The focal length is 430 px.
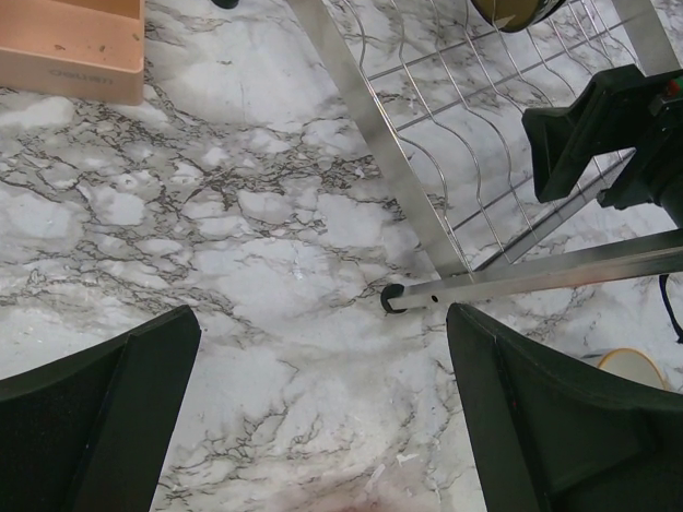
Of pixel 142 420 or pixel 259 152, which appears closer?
pixel 142 420

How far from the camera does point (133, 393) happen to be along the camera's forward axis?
0.337ft

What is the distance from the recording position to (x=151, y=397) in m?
0.112

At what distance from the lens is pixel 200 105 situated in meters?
0.297

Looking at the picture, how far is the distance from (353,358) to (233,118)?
195 mm

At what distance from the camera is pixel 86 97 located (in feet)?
0.863

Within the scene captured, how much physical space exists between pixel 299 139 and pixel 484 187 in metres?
0.181

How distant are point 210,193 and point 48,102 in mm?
107

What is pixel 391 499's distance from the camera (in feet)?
1.028

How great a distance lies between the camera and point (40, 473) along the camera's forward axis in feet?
0.233

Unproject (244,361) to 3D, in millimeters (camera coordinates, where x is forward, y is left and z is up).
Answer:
(285, 65, -71)

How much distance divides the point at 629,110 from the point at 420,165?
17.0cm

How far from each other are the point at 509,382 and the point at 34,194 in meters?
0.273

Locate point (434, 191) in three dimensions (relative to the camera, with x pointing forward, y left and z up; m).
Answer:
(0.371, -0.080, 0.056)

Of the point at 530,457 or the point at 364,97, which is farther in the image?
the point at 364,97

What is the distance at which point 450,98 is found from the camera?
1.294ft

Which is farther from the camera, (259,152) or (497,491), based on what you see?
(259,152)

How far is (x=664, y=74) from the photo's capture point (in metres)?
0.206

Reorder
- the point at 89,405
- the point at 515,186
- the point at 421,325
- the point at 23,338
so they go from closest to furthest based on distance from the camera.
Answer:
the point at 89,405
the point at 23,338
the point at 421,325
the point at 515,186

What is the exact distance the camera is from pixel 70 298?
249mm

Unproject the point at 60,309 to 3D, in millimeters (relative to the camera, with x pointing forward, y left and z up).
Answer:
(246, 163, -31)

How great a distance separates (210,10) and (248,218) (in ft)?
0.511

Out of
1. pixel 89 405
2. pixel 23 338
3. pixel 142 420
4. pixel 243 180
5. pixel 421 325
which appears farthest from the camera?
pixel 421 325
